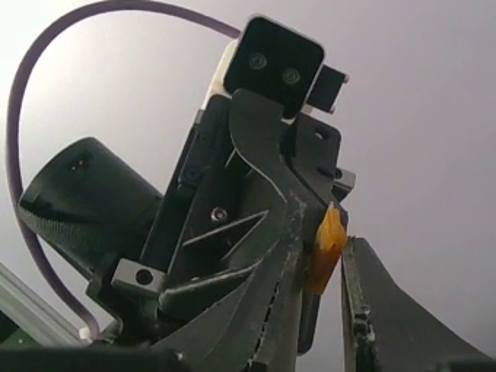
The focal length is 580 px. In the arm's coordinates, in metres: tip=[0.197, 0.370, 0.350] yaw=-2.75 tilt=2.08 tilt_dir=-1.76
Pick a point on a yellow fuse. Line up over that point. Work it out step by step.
Yellow fuse: at (330, 237)
Spot straight below the gripper: (319, 265)
Offset right in the picture ≈ 0.009 m
Offset up in the picture ≈ -0.010 m (measured parallel to the ground, though from here the point appears above the landing spot)
Picture right, in the arm's axes = (cos(yaw), sin(yaw)) = (cos(-2.75), sin(-2.75)) = (-0.924, -0.382)
Picture up, in the arm's axes = (-sin(yaw), cos(yaw)) = (0.382, -0.924)
Move = offset right × picture right + offset up × picture up = 0.009 × (-0.924, -0.382) + (-0.010) × (0.382, -0.924) = (-0.012, 0.006) m
Target = tip + move = (0.197, 0.370) + (-0.012, 0.006) = (0.185, 0.376) m
Length of the move = √((-0.012)² + 0.006²) = 0.013 m
Lined up before moving (within 0.02 m)? 0.013 < 0.02, so yes
